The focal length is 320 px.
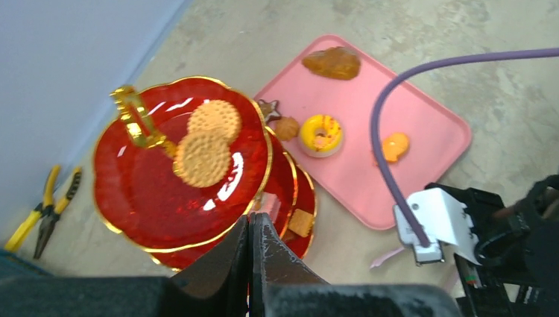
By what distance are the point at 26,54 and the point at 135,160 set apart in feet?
1.13

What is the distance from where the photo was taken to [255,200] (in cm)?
25.1

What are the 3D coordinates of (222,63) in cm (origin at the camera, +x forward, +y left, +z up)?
(60.2, 10.7, 17.9)

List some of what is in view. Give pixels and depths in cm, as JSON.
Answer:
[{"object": "pink tray", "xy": [435, 126], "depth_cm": 49.9}, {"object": "red translucent stand", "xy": [133, 189], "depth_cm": 27.4}]

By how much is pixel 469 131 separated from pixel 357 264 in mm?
258

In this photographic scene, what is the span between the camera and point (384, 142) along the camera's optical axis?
494 millimetres

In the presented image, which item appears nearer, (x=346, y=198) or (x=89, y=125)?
(x=346, y=198)

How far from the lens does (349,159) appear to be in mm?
501

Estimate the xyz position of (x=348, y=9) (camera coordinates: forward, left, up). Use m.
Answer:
(0.603, -0.128, 0.277)

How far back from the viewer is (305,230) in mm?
435

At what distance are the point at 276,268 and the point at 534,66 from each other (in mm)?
614

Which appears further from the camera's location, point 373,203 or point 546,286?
point 373,203

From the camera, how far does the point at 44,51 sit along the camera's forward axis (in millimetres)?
488

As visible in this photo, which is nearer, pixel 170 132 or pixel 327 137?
pixel 170 132

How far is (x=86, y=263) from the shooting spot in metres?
0.51

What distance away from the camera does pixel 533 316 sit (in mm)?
302

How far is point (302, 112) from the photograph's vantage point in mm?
540

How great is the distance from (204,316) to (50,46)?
0.60m
